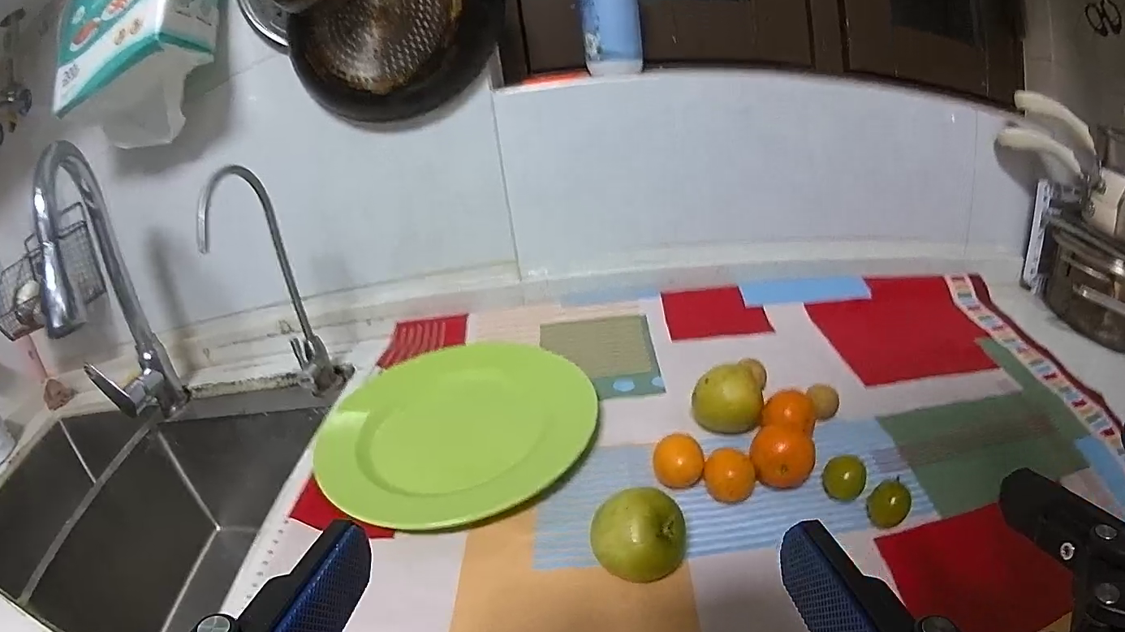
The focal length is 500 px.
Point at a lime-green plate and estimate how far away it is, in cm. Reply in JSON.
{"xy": [452, 436], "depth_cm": 37.3}
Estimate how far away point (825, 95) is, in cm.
42.4
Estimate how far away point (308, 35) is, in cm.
34.6
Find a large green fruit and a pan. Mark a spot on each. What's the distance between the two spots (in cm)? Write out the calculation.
Large green fruit: pixel (637, 527), depth ~ 23.4 cm
Pan: pixel (416, 30), depth ~ 35.8 cm
Difference in the image plane ~ 43.1 cm
Depth difference = 35.8 - 23.4 = 12.4 cm
Distance = sqrt(difference in the image plane**2 + depth difference**2) = sqrt(43.1**2 + 12.4**2) = 44.8 cm
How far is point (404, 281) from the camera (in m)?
0.545
